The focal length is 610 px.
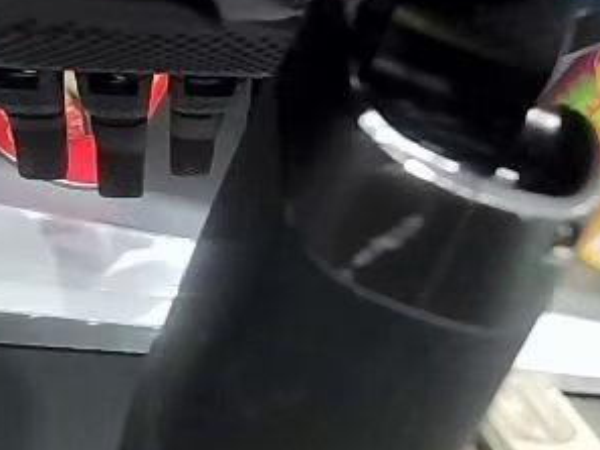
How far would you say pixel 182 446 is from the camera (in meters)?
0.071

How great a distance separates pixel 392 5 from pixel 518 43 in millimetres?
12

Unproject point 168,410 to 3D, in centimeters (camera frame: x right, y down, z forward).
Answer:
(-1.6, 2.2, 7.2)

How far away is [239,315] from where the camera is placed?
0.064m

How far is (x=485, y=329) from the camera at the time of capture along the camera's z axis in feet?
0.201

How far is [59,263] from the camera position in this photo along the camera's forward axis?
0.681 ft

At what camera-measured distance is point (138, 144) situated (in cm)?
15.6

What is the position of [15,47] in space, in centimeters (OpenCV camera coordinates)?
(-3.5, -2.2, 6.9)

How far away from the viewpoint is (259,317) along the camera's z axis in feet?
0.205

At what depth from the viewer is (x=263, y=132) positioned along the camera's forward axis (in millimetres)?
63

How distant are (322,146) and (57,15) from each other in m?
0.031

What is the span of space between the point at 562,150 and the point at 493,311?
0.017 m

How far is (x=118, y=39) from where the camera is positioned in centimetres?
6.8

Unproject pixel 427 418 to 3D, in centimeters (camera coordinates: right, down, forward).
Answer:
(1.2, 1.9, 6.5)

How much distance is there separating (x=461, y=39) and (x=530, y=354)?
1.215ft

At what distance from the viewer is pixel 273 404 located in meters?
0.064

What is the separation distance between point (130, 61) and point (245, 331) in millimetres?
39
